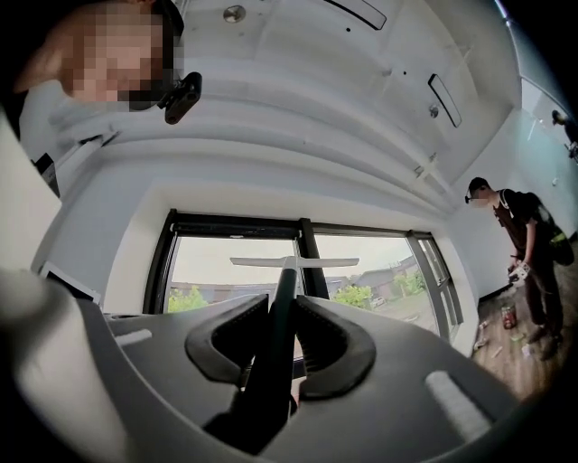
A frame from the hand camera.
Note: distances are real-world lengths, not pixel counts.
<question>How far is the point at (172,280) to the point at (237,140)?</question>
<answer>Somewhere around 878 mm.</answer>
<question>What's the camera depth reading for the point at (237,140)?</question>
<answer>Around 647 mm.</answer>
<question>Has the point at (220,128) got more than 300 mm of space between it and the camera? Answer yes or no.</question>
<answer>Yes.</answer>
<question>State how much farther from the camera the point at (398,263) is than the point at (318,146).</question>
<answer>Looks like 518 mm.</answer>
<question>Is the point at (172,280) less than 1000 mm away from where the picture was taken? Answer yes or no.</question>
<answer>Yes.</answer>
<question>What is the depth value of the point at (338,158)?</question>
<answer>The camera is 817 mm from the point at (338,158).</answer>
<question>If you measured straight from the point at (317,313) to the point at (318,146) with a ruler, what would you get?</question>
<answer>approx 872 mm</answer>
